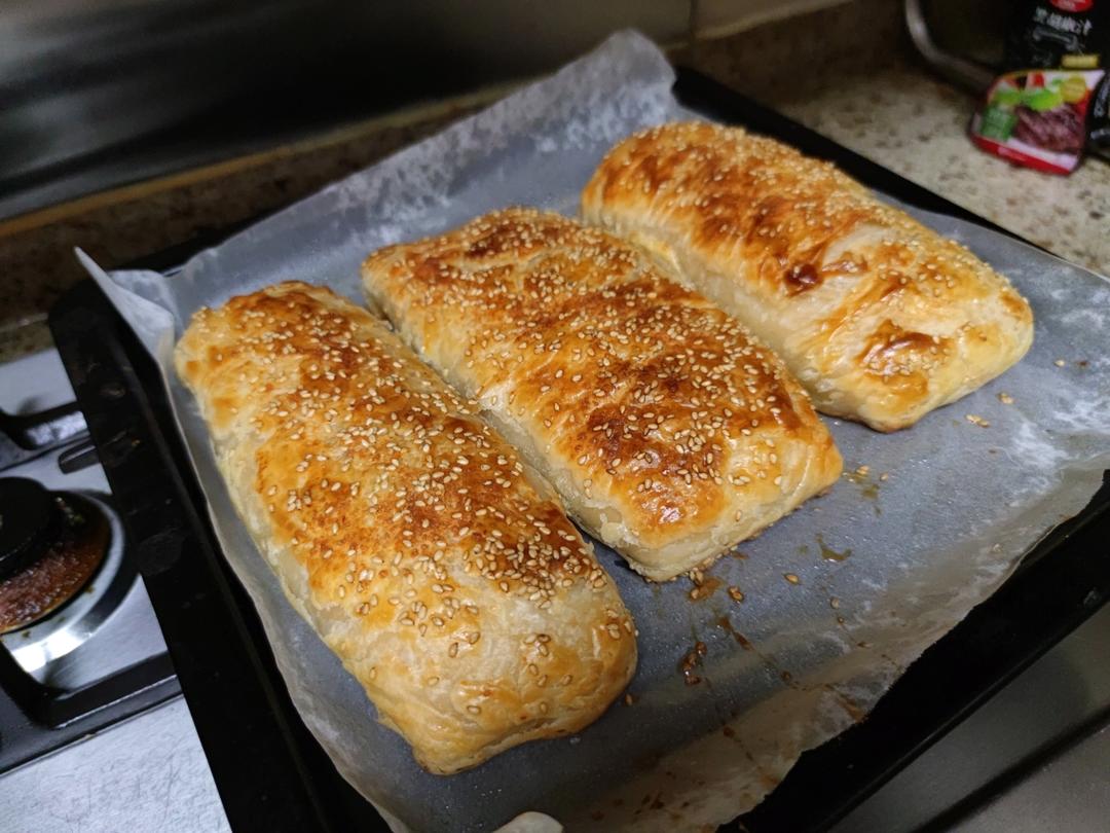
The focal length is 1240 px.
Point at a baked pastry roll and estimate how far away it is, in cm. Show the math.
Location: (405, 529)
Endpoints: (225, 305), (571, 732)
Apparent span = sqrt((571 - 225)^2 + (732 - 305)^2) = 550 px
Actual span: about 19.8 cm
Distance from the camera = focal length * actual span / apparent span = 1240 * 19.8 / 550 = 44.6 cm
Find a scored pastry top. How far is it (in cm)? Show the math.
Location: (604, 372)
Endpoints: (384, 249), (790, 492)
Apparent span = sqrt((790 - 384)^2 + (492 - 249)^2) = 473 px
Actual span: about 19.2 cm
Distance from the camera = focal length * actual span / apparent span = 1240 * 19.2 / 473 = 50.3 cm
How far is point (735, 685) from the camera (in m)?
0.44
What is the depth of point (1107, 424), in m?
0.49
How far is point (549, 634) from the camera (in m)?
0.43
